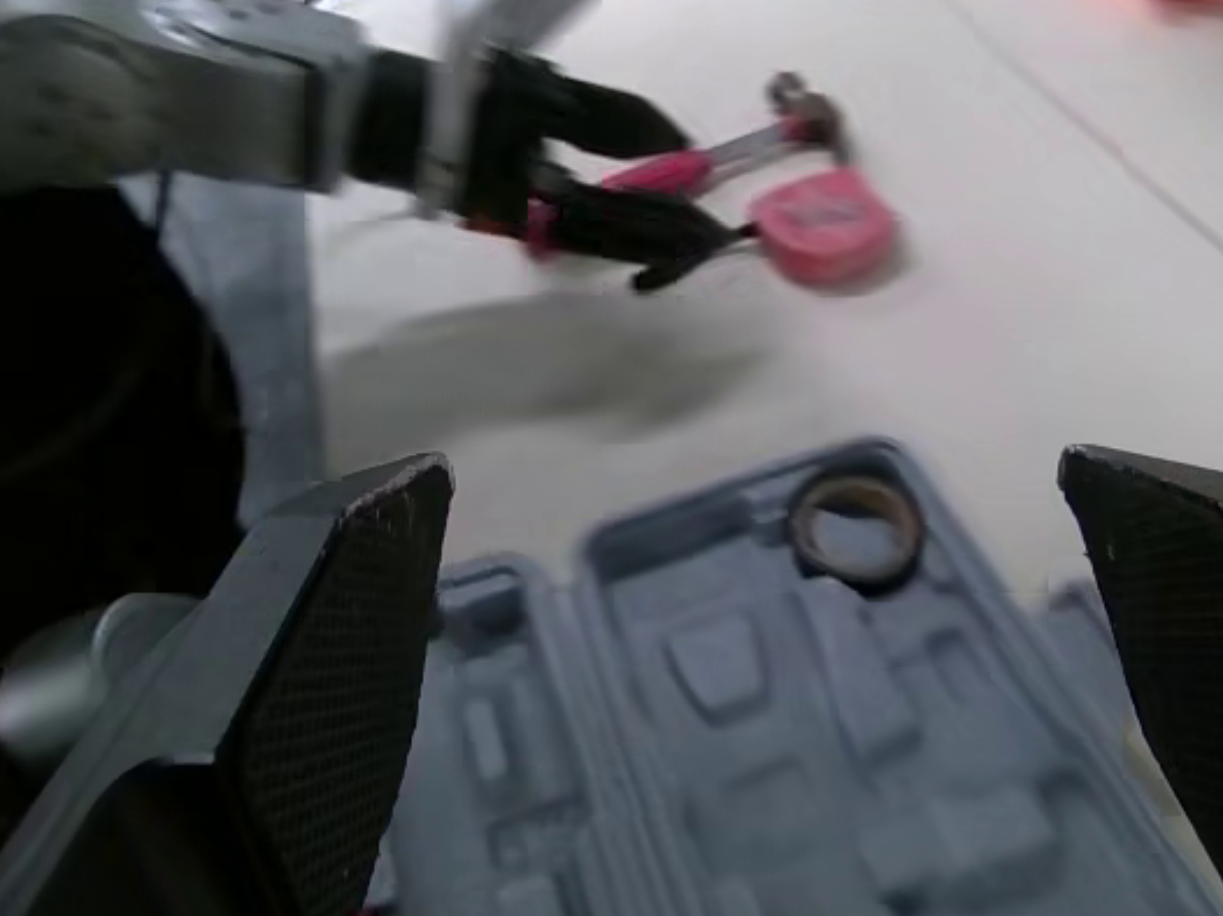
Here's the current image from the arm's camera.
- Can I get the width of the pink tape measure at (824, 226)? In mm, please.
- ~57 millimetres
- depth of the pink tape measure at (824, 226)
In mm, please.
- ~397 millimetres
